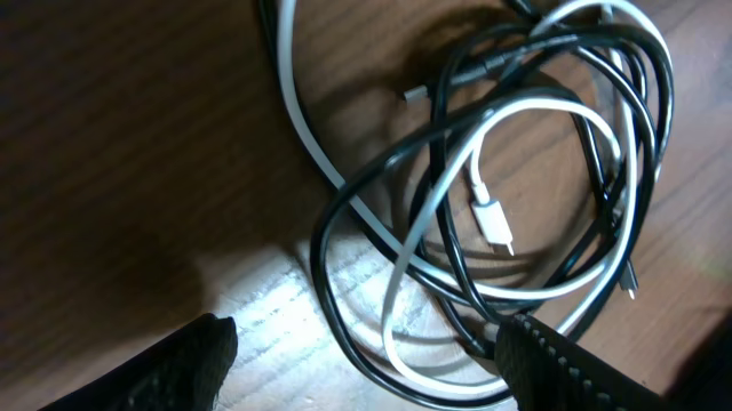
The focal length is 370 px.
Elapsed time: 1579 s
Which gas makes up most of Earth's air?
Nitrogen
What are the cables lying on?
A brown wood-grain surface
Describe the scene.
Black and white cables lie loosely coiled together on a brown wood-grain surface. A white connector sits inside the loops, and light reflects off part of the surface. Two dark gripper fingers reach in from the bottom edge.
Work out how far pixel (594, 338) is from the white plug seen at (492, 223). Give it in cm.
around 10.7 cm
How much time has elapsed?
1579 seconds
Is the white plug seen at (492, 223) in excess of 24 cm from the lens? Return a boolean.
false
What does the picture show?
A tangle of black and white cables on a brown surface, with dark gripper fingers at the bottom of the view.
